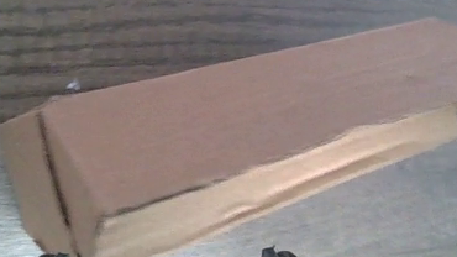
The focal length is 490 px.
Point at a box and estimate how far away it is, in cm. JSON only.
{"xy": [258, 125], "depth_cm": 13.1}
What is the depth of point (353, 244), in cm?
29.9
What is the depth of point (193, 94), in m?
0.143
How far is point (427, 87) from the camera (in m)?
0.156
